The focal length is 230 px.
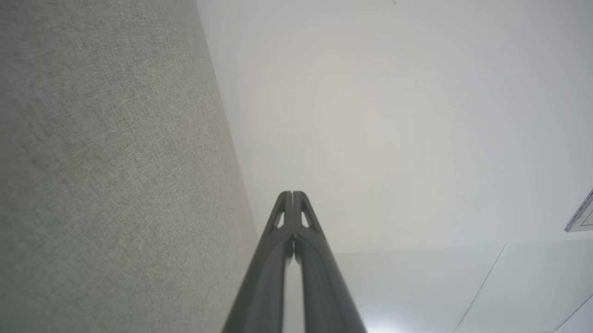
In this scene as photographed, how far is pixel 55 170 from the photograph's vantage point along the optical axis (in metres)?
0.116

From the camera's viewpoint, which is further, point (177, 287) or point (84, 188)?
point (177, 287)

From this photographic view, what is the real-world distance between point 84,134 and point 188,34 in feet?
0.672

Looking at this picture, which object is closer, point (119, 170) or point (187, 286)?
point (119, 170)

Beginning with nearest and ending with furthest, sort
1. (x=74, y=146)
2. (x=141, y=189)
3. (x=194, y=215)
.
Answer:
(x=74, y=146) < (x=141, y=189) < (x=194, y=215)

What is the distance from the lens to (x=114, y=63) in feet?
0.525

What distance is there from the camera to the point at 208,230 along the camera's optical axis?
0.883 ft

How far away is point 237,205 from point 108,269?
0.253 metres

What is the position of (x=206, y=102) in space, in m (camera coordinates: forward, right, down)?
(0.305, -0.124, -0.077)

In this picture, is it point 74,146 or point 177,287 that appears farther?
point 177,287

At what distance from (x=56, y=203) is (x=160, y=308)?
124 mm

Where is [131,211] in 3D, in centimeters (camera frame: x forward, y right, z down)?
(16.2, -12.2, 3.9)

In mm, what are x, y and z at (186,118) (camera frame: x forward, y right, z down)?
(246, -123, -44)

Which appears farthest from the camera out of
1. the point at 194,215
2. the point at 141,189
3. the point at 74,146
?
the point at 194,215

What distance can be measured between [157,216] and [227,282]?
0.179m

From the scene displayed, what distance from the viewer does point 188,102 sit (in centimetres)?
25.6

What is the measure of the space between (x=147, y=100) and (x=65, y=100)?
0.224 feet

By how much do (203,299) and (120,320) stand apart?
11.2 cm

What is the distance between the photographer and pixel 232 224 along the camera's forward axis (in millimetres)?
348

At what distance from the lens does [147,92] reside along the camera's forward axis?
0.191m

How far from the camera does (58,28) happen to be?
0.122m

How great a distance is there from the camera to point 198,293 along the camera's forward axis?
9.34 inches

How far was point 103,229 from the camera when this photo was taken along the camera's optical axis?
140 mm
